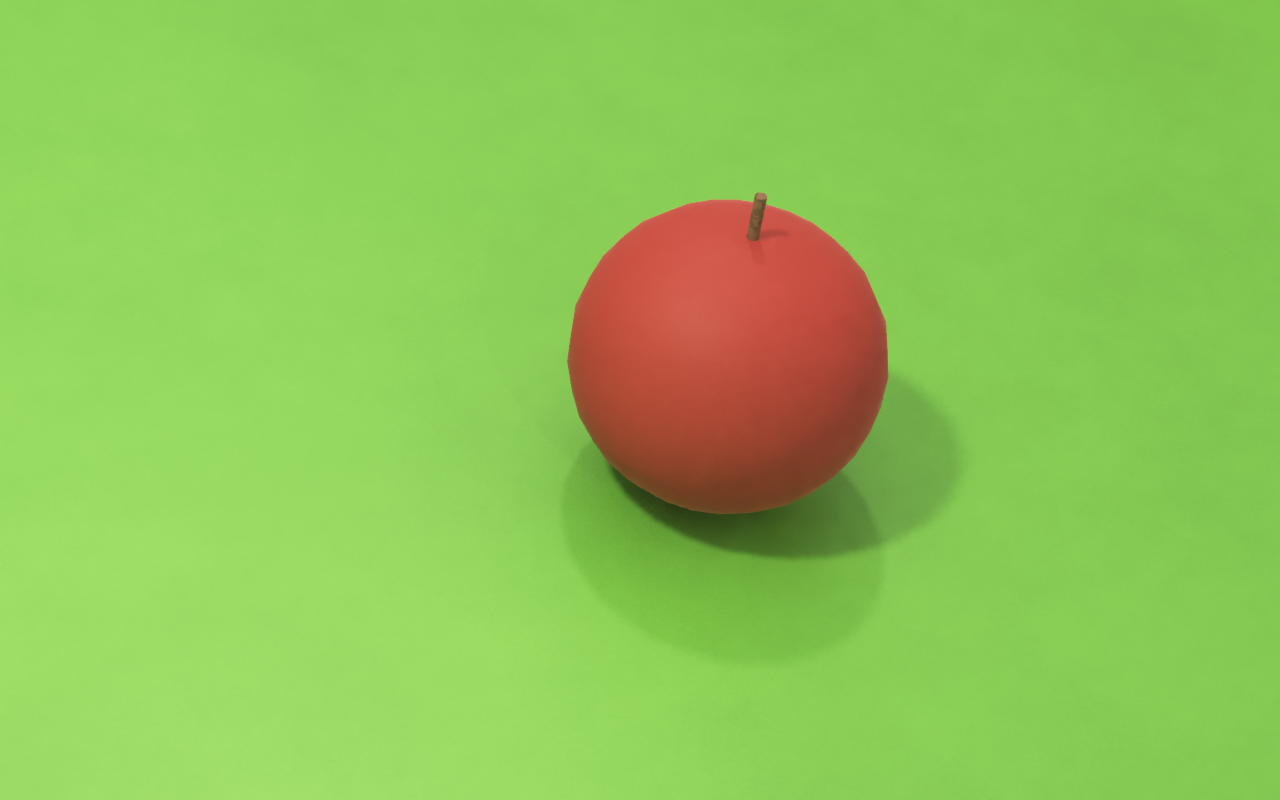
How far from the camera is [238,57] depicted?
2.260 feet

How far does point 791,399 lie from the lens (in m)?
0.542

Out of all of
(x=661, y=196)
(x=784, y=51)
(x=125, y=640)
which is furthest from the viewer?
(x=784, y=51)

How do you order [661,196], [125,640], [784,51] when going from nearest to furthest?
[125,640] → [661,196] → [784,51]

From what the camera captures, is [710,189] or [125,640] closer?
[125,640]

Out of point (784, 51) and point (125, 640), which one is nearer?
point (125, 640)

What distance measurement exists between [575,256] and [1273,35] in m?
0.241

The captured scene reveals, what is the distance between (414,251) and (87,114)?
9.0 cm

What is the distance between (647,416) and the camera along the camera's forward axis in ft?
1.791

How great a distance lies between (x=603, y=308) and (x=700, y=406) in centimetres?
3.0

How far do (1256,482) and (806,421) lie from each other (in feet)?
0.411

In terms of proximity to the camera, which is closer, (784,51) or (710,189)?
(710,189)

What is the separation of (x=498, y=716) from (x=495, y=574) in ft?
0.130

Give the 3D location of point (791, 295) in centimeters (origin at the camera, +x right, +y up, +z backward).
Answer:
(3.0, 2.1, -54.4)

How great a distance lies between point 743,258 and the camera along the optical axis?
21.56 inches

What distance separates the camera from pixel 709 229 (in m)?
0.554

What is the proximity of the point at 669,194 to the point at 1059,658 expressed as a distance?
6.63 inches

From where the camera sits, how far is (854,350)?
550mm

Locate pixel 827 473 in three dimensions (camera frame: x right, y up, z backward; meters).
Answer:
(0.038, -0.015, -0.561)

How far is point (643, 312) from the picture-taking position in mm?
545

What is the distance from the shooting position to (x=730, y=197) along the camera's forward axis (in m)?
0.672

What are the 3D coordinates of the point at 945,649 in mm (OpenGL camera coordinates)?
(62, -50, -557)

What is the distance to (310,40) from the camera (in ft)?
2.296
